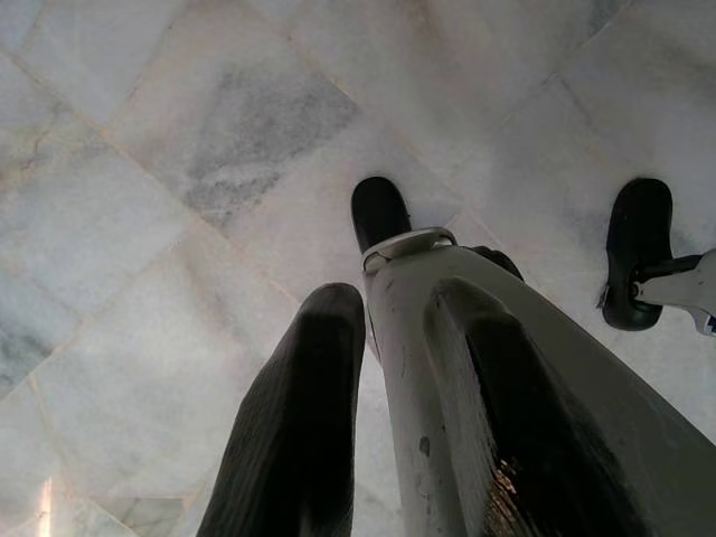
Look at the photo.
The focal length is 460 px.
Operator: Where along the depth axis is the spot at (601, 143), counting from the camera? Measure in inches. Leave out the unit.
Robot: 23.4
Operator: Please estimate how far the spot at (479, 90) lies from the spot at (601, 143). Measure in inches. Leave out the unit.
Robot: 6.9
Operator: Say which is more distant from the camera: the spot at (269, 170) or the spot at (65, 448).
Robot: spot at (65, 448)
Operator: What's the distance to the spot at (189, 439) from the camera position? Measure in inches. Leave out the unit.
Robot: 27.6
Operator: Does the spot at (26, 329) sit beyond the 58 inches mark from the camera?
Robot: no
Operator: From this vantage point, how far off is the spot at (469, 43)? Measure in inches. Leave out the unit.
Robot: 22.8
